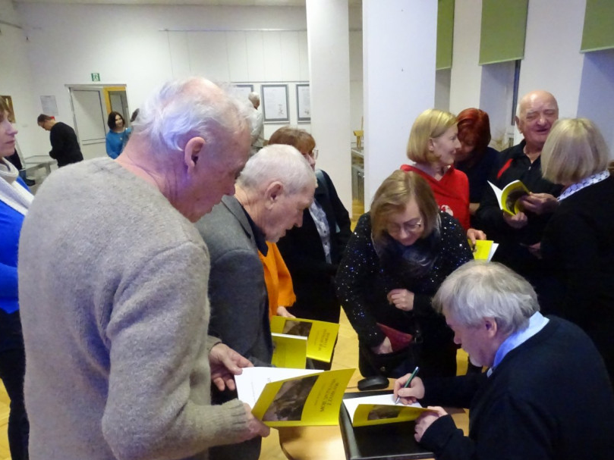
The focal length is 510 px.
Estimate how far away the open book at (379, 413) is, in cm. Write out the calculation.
Opposite edges: (348, 416), (425, 408)
Actual size ≈ 20.8 cm
Size in the image = √((425 − 348)² + (416 − 408)²) = 77 px
Depth = focal length × actual size ÷ size in the image = 510 × 20.8 ÷ 77 = 137.8 cm
